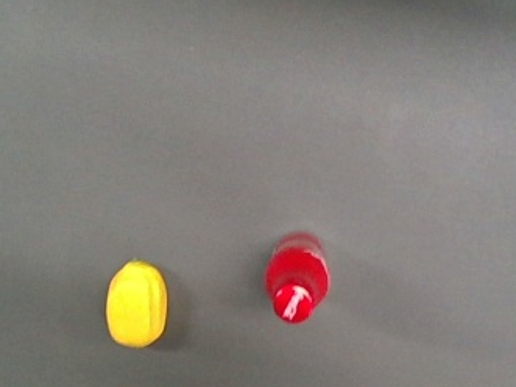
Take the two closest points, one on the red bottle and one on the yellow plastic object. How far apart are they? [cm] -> 11.1 cm.
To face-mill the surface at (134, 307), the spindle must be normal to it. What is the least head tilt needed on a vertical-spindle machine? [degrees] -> 4 degrees.
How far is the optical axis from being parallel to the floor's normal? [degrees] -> 6 degrees.
